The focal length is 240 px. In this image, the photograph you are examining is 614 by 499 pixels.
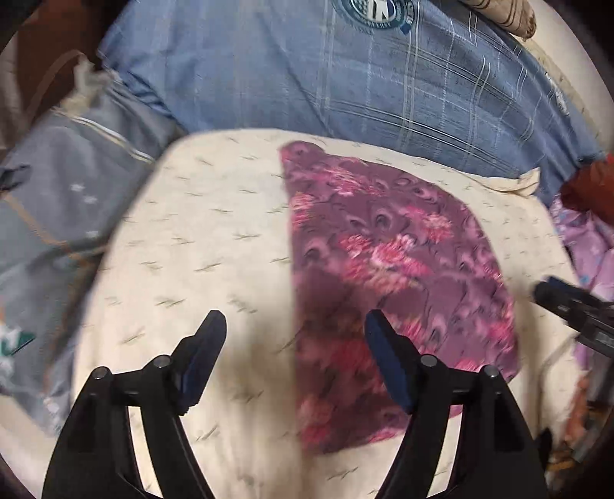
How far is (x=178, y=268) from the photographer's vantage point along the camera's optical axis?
0.653 ft

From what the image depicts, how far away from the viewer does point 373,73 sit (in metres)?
0.290

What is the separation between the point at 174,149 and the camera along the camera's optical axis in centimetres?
31.8

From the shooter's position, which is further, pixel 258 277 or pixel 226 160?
pixel 226 160

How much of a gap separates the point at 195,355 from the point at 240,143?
13.45 inches

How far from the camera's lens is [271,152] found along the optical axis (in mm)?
328

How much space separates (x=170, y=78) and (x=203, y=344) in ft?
1.314

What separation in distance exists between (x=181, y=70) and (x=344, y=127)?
0.293 m

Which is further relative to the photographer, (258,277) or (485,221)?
(485,221)

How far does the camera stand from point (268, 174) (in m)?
0.296

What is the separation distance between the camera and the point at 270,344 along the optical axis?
0.166 meters

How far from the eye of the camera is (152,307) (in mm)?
171

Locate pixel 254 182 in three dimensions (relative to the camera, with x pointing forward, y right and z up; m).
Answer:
(0.283, -0.057, 0.088)

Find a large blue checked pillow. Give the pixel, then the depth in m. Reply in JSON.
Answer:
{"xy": [345, 76], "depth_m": 0.295}

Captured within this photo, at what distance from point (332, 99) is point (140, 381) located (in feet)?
1.339

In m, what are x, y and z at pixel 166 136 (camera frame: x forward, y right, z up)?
(0.310, -0.221, 0.192)

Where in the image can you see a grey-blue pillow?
(57,211)

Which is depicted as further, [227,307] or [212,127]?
[212,127]

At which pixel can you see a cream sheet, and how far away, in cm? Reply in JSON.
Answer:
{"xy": [199, 230], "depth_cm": 23.0}

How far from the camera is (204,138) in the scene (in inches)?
13.30
